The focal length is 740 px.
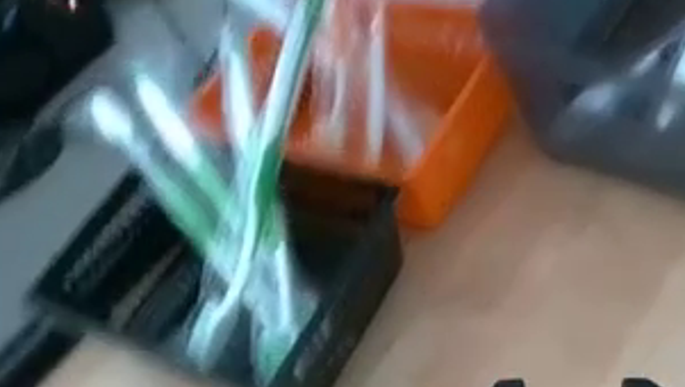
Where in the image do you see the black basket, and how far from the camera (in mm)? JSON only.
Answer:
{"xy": [324, 324], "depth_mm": 305}

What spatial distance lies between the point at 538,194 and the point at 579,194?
21 millimetres

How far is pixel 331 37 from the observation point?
1.317 feet

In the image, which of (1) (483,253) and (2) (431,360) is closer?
(2) (431,360)

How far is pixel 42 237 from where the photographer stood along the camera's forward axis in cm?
203.2

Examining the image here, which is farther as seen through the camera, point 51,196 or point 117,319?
point 51,196

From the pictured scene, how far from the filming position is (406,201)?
338 millimetres

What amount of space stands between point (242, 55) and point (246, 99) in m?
0.033

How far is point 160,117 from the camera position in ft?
1.310

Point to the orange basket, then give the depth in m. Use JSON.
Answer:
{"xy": [449, 133], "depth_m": 0.337}

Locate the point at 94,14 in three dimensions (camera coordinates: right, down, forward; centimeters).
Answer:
(-72.0, -52.6, 248.6)

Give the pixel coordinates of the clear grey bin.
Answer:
(677, 112)

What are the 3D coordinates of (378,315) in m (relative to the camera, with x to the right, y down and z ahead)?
(0.018, 0.057, 0.347)

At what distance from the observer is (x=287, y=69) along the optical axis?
0.348 m

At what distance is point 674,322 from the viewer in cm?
28.0

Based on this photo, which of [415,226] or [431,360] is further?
[415,226]

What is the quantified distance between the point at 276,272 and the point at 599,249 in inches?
5.72

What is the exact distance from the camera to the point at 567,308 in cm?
30.6

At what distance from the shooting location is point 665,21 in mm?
395

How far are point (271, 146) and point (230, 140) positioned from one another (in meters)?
0.037
